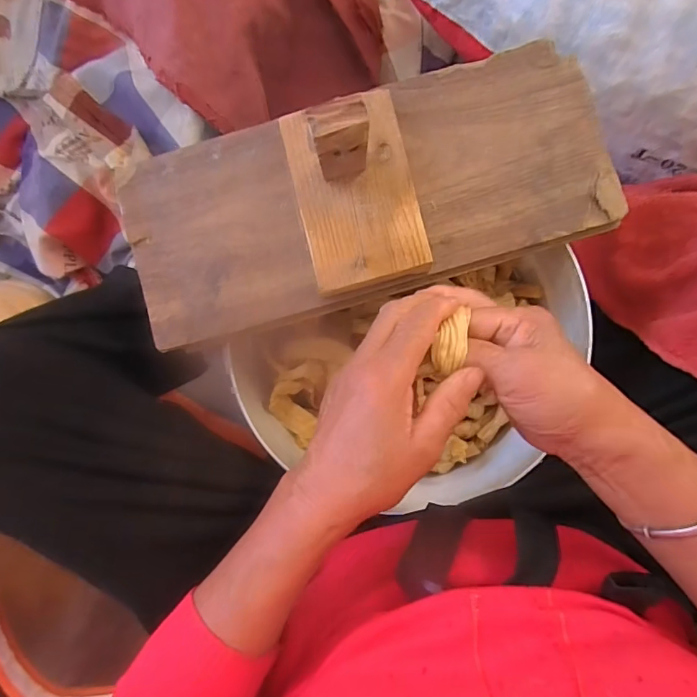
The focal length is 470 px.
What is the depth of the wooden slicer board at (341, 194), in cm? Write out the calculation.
Opposite edges: (134, 265), (600, 129)
Actual size ~ 38.4 cm
Size in the image = sqrt((600 - 134)**2 + (265 - 129)**2) = 485 px
Distance = focal length * actual size / size in the image = 470 * 38.4 / 485 = 37.2 cm
